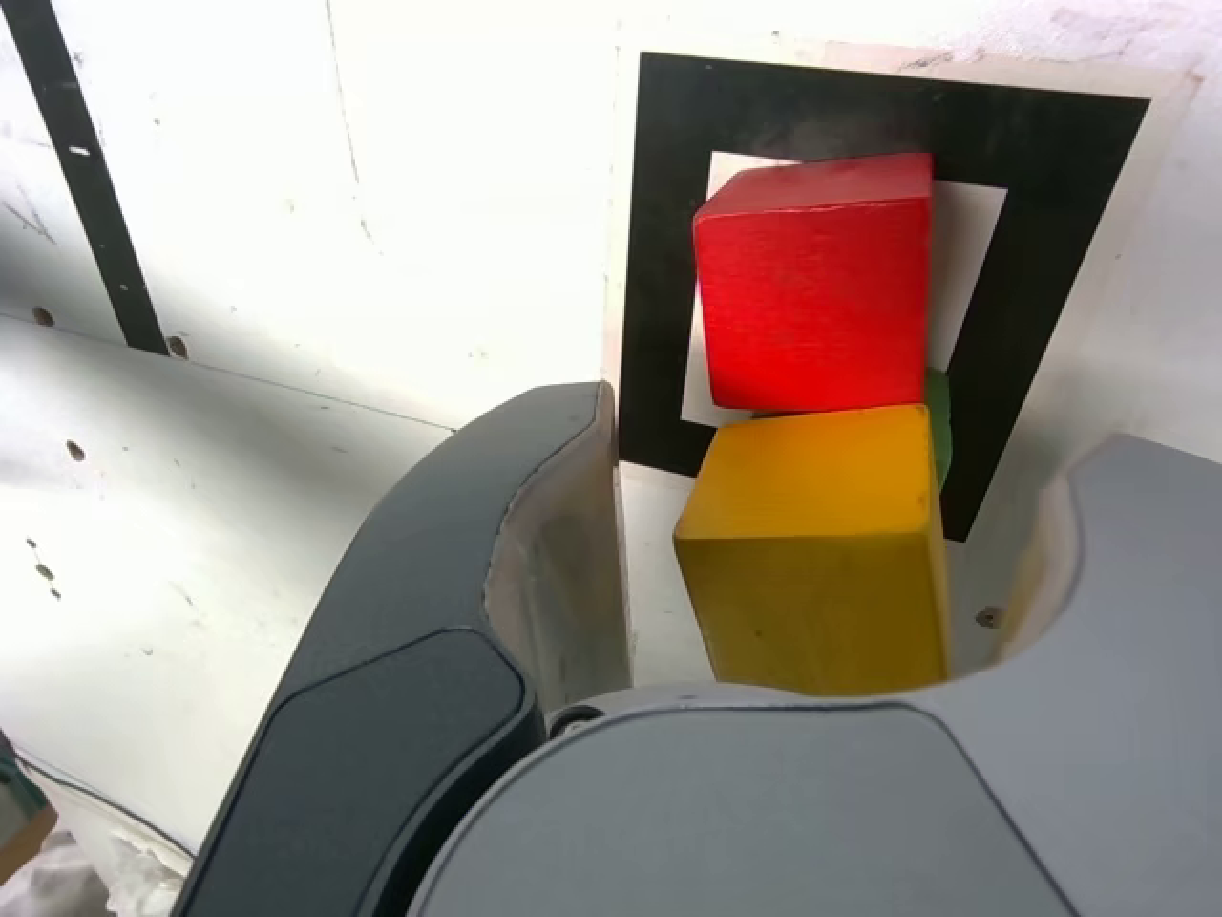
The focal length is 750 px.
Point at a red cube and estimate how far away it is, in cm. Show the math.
Position in the image: (816, 285)
Edges: (697, 283), (928, 283)
Apparent size = 928 − 697 = 231 px
True size ≈ 4.0 cm
Distance = focal length × true size ÷ apparent size = 750 × 4.0 ÷ 231 = 13.0 cm
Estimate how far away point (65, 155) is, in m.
0.231
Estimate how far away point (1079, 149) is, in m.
0.142
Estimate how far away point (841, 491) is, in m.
0.119
